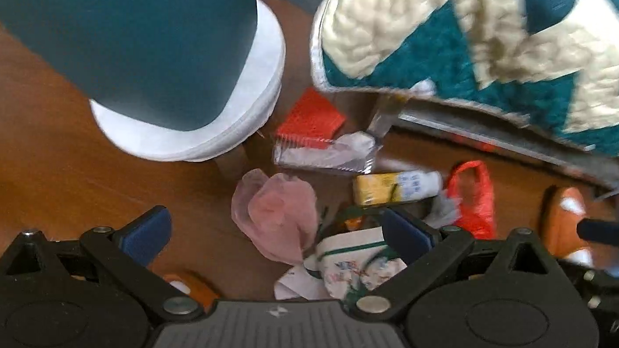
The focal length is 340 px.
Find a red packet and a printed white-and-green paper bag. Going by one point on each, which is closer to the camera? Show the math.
Red packet: pixel (312, 116), depth ≈ 58.2 cm
Printed white-and-green paper bag: pixel (351, 263), depth ≈ 44.7 cm
Comparison: 44.7 < 58.2
Closer to the camera: printed white-and-green paper bag
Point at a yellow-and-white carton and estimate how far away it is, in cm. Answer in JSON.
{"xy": [399, 186], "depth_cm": 47.8}
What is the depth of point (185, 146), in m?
0.40
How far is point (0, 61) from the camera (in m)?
0.70
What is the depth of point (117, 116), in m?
0.43
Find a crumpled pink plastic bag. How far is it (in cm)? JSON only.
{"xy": [281, 215], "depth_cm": 48.3}
